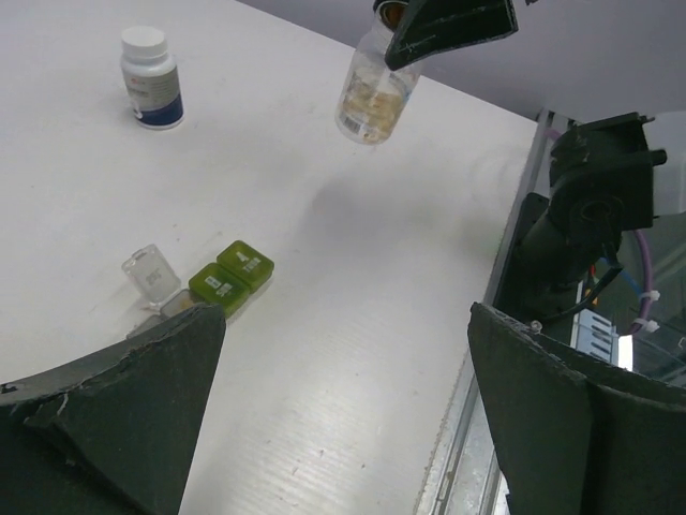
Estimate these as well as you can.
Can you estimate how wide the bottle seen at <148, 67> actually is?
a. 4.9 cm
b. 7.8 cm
a. 4.9 cm
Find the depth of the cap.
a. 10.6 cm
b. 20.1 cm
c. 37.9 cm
c. 37.9 cm
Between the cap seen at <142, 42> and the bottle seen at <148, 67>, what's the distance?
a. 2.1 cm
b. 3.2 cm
a. 2.1 cm
